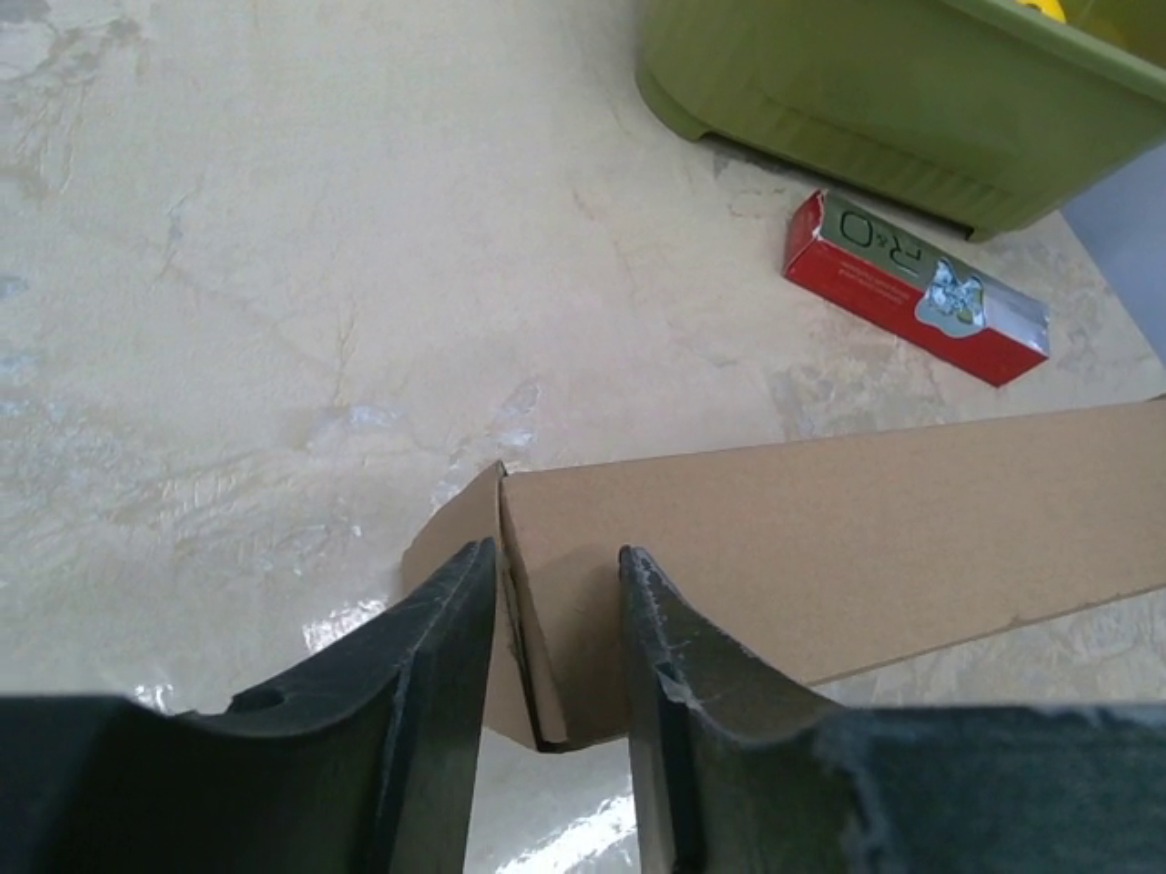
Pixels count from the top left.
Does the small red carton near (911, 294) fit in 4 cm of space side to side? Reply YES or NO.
NO
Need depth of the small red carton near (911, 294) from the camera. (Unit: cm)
about 45.4 cm
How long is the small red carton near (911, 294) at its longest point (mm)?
about 194 mm
